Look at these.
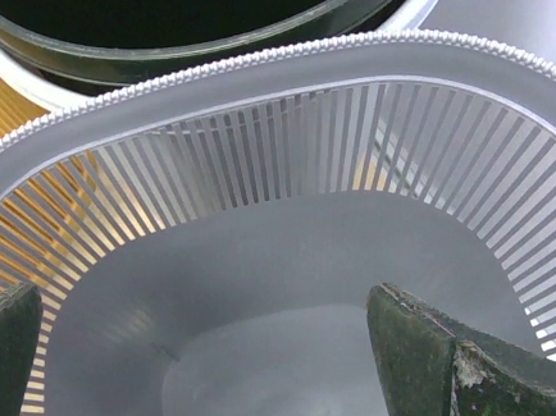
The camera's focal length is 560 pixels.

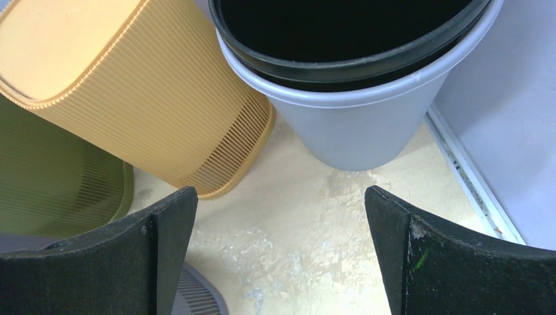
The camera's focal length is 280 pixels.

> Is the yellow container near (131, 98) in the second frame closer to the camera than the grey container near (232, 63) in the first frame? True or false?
false
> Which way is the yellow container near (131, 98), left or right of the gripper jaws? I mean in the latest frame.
left
